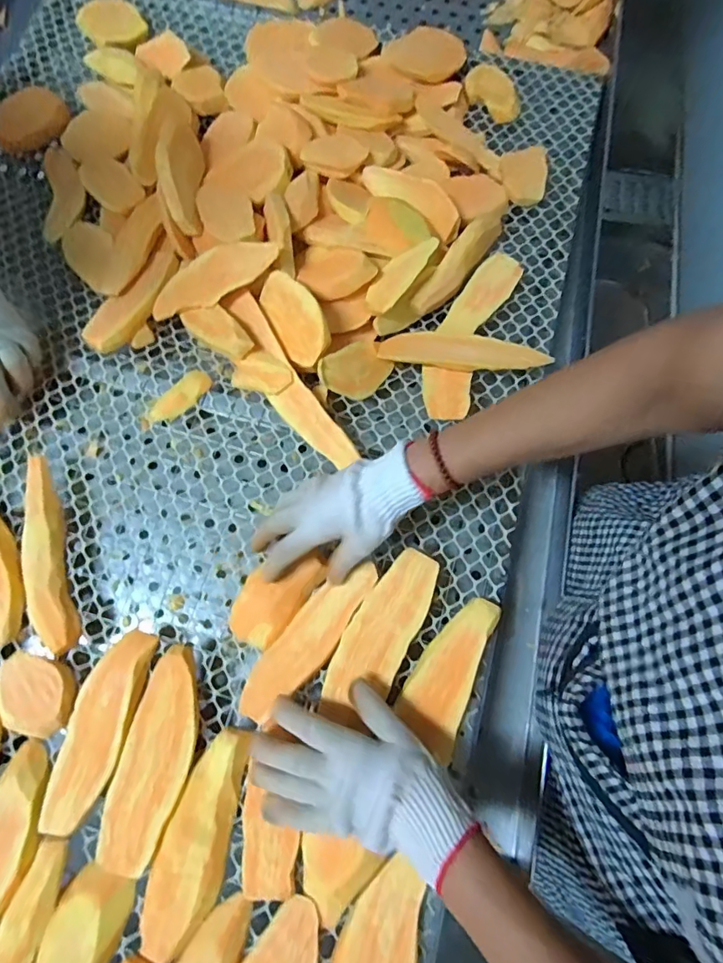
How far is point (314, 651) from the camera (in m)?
0.475
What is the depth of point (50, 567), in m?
0.503
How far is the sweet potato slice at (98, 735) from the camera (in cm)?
46.4
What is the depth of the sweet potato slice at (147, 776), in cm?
45.4
